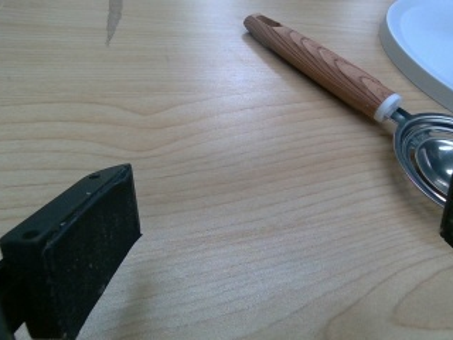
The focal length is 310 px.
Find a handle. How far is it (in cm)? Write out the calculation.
Pixel: (331, 71)
Endpoints: (312, 78), (329, 50)
Span in the image = √((329 − 312)² + (78 − 50)²) = 33 px
Physical span ≈ 1.9 cm
Depth = focal length × physical span / span in the image = 310 × 1.9 / 33 = 17.8 cm
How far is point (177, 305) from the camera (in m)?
0.103
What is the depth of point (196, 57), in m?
0.194
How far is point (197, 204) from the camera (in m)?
0.129
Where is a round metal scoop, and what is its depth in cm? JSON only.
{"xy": [439, 142], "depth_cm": 16.1}
